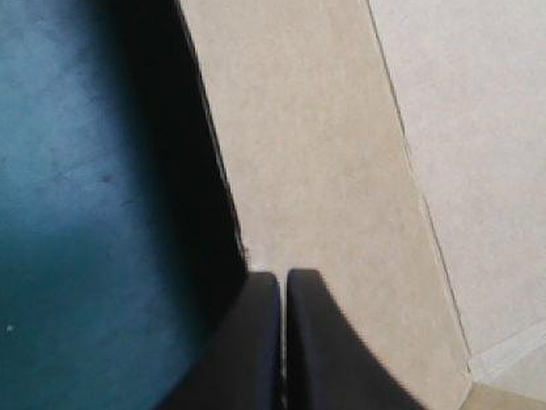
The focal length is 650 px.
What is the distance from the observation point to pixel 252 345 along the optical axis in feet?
0.298

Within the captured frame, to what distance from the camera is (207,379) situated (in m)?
0.083

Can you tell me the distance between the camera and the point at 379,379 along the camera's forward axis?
0.273 ft

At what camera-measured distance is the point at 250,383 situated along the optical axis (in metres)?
0.082

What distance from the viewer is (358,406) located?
76 millimetres

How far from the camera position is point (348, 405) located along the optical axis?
76 mm

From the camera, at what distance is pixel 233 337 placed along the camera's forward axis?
9.3cm
